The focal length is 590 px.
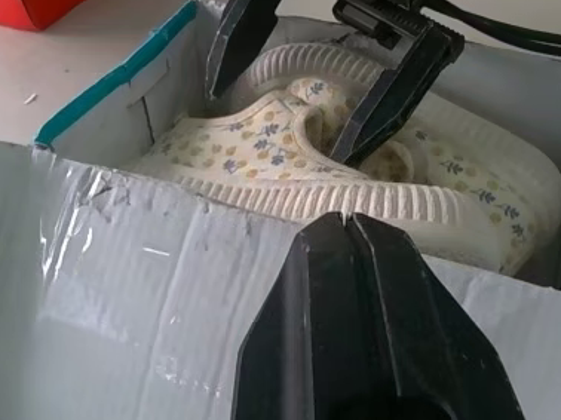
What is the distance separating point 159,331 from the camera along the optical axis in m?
0.207

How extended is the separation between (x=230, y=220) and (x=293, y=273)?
12.8 centimetres

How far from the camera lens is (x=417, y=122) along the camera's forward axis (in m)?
0.266

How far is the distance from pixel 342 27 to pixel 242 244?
0.139 metres

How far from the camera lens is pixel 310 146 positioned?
24.3cm

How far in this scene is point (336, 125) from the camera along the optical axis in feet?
0.840

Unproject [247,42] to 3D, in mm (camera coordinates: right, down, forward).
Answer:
(-16, -78, 273)

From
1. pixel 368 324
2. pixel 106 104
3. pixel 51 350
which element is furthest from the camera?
pixel 106 104

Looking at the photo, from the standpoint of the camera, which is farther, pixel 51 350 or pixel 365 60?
pixel 365 60

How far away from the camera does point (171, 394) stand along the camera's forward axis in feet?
0.675

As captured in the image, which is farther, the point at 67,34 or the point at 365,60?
the point at 67,34

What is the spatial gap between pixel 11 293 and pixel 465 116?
0.210 metres

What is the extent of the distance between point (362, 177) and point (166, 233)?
78mm

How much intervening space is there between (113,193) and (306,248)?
0.152 m

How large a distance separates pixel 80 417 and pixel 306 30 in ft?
0.672

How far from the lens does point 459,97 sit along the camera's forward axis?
28.4 centimetres

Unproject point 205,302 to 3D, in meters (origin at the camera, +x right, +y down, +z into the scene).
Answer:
(-0.026, 0.032, 0.202)

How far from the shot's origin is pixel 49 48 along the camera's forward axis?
458mm

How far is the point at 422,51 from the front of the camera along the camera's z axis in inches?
8.96

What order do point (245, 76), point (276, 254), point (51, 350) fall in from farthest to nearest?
point (245, 76), point (51, 350), point (276, 254)

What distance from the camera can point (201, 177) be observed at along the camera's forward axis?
248 millimetres

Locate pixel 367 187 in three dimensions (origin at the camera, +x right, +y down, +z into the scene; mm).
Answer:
(32, -8, 214)

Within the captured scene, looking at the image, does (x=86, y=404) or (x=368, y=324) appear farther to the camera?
(x=86, y=404)
